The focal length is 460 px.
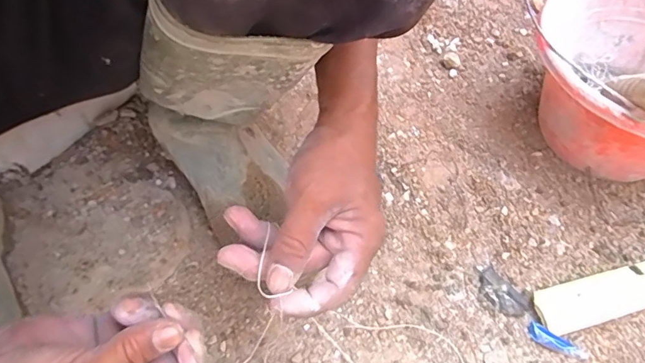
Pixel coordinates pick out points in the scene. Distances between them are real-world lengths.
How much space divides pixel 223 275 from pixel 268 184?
0.10m

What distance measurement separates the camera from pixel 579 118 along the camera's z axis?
45.5cm

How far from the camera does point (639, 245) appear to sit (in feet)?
1.58

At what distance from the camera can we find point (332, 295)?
280 millimetres

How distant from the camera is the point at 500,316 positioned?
17.52 inches

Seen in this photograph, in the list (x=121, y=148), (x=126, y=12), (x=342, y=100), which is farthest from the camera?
(x=121, y=148)

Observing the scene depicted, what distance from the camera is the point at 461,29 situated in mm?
643

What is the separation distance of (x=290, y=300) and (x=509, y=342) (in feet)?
0.84

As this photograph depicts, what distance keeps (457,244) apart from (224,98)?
300mm

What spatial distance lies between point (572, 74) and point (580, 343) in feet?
0.83

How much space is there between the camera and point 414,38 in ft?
2.08

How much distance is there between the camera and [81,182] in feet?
1.59

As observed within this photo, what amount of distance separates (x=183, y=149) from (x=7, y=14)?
0.19 meters

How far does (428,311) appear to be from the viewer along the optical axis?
455 millimetres

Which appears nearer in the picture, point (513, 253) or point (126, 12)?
point (126, 12)

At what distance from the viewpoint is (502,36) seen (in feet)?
2.12

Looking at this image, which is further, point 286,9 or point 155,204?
point 155,204

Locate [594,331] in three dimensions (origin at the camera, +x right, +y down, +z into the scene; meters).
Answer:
(0.259, 0.141, 0.442)

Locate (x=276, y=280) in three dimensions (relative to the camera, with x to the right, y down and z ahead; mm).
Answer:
(-27, 58, 282)

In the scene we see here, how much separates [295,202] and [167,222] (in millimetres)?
230

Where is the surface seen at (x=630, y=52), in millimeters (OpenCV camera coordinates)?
(380, -160, 547)

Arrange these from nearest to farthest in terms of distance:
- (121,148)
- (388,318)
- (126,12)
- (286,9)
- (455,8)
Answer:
(286,9) → (126,12) → (388,318) → (121,148) → (455,8)

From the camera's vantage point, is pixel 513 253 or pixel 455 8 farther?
pixel 455 8
